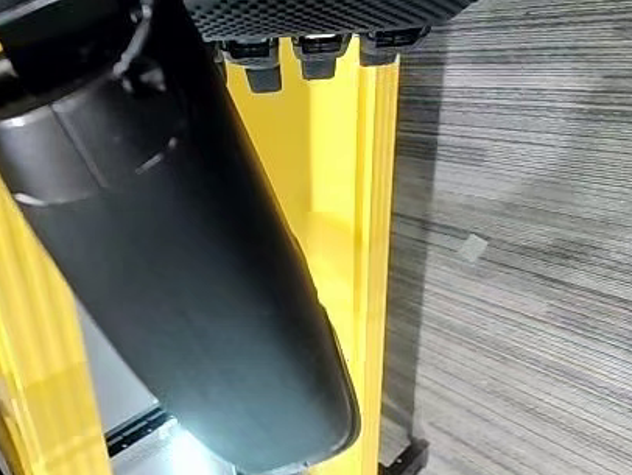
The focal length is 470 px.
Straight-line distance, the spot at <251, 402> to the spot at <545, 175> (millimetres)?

650 mm

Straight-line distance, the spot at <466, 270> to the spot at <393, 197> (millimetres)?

163 mm

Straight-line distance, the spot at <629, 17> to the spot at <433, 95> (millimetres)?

244 mm

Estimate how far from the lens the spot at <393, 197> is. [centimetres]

80.5 cm

